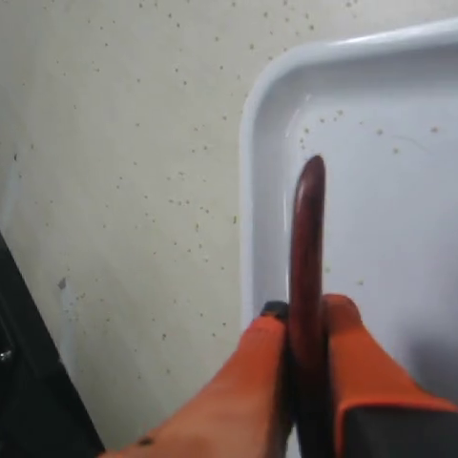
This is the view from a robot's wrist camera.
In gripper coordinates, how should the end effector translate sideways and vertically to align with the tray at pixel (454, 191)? Right 4.7 centimetres and up 2.7 centimetres
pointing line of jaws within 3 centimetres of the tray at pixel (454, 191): No
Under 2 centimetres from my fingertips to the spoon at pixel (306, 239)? No
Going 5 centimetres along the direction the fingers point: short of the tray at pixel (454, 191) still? No
